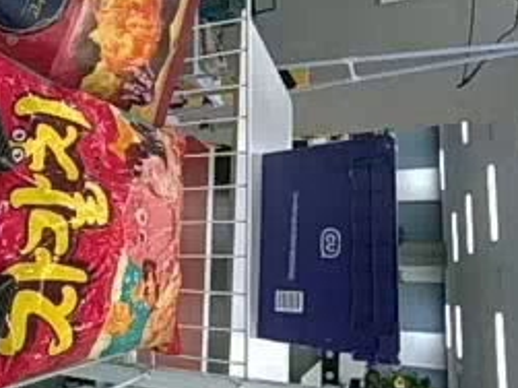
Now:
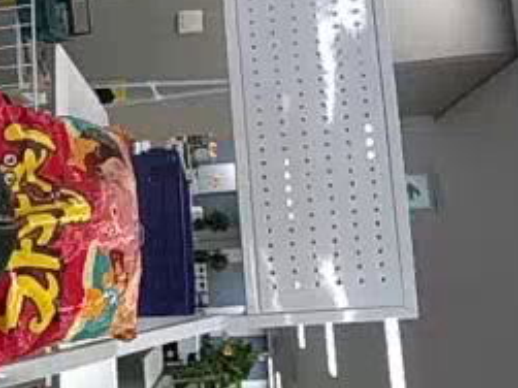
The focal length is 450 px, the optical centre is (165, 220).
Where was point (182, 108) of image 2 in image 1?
[380, 94]
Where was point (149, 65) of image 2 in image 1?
[342, 43]
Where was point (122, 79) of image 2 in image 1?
[308, 62]
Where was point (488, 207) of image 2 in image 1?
out of view
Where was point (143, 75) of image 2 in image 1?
[334, 55]
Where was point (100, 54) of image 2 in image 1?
[283, 36]
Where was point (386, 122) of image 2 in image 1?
out of view
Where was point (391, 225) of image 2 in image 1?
out of view
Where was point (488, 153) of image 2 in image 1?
out of view
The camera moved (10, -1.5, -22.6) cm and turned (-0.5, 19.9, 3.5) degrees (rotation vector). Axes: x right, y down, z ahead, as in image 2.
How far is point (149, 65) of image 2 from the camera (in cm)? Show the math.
Match in image 1: (342, 43)
Lens distortion: small
Without the rotation = (342, 43) rotated by (0.5, -19.9, -3.5) degrees = (167, 45)
Parallax in y = 45 - 65 = -20 px
Pixels from centre = 45 - 220 = -175 px
Depth = (focal length * move down - pixels from centre * move ahead) / parallax = (450 * (-1.5) - (-175) * (-22.6)) / (-20) = (-675 - 3955) / (-20) = -4630 / (-20) = 231.5 cm
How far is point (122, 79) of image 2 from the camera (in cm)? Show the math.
Match in image 1: (308, 62)
Lens distortion: small
Without the rotation = (308, 62) rotated by (0.5, -19.9, -3.5) degrees = (138, 61)
Parallax in y = 61 - 79 = -18 px
Pixels from centre = 61 - 220 = -159 px
Depth = (focal length * move down - pixels from centre * move ahead) / parallax = (450 * (-1.5) - (-159) * (-22.6)) / (-18) = (-675 - 3593.4) / (-18) = -4268.4 / (-18) = 237.1 cm
